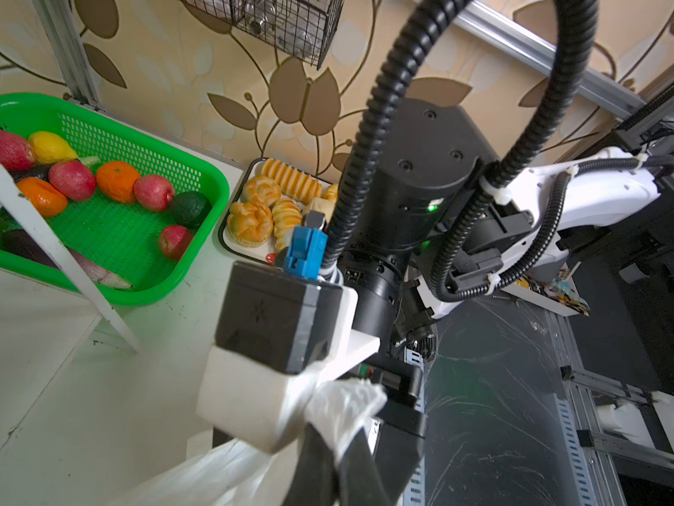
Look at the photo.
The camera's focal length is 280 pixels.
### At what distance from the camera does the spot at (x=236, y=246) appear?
21.4 inches

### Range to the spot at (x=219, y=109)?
24.7 inches

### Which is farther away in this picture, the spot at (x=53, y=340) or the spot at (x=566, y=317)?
The spot at (x=566, y=317)

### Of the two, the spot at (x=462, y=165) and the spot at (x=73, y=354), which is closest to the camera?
The spot at (x=462, y=165)

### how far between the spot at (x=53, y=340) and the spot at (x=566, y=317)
40.6 inches

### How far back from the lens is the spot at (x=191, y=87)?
23.7 inches

